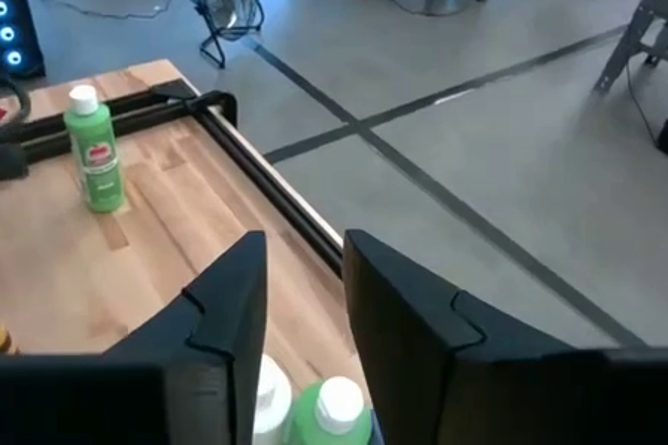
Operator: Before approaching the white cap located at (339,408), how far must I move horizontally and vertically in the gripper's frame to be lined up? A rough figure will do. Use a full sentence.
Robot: To line the gripper up with the white cap located at (339,408) in its own frame, it should move 1 in to the right and 7 in down.
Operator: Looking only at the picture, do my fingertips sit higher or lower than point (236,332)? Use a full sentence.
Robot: The fingertips are higher in the picture.
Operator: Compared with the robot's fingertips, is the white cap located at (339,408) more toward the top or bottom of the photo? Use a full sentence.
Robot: The white cap located at (339,408) is nearer the bottom of the photo than the robot's fingertips.
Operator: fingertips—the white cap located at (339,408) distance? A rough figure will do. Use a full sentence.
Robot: Right now, the white cap located at (339,408) is 9 in from the gripper tips.
